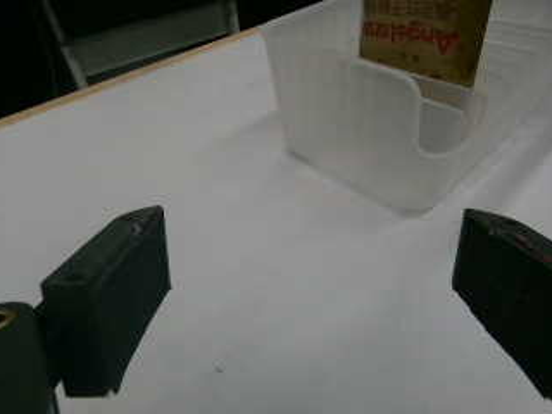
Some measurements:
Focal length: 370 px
Measured in 3D, the distance from point (321, 285) to the ribbed tray at pixel (357, 121) is 10 cm.
Measured in 3D, the distance from point (433, 287) to point (457, 349) is 4 cm.
Measured in 3D, the distance from point (432, 309) to point (14, 135) is 40 cm.
Measured in 3D, the distance from point (199, 161) to point (288, 107) is 9 cm.
Relative to the camera, point (199, 161) sits at a depth of 31 cm.
The estimated depth of point (433, 287) from the camera is 20 cm.
The estimated depth of the ribbed tray at pixel (357, 121) from the camera is 23 cm.
Between point (457, 349) and point (288, 107), the nearer to the camera turns out to be point (457, 349).
